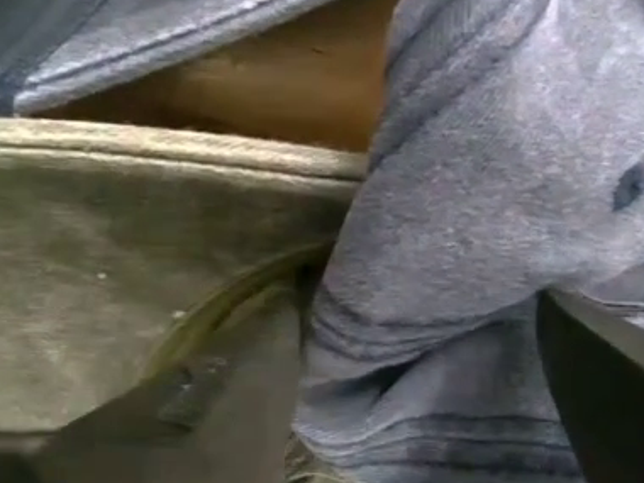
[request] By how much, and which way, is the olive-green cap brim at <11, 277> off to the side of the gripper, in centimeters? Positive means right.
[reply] -7.3
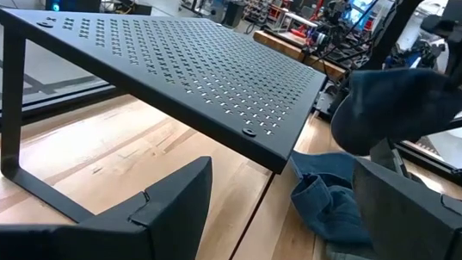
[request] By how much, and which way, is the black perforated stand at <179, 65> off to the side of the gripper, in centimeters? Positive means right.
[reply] -7.4
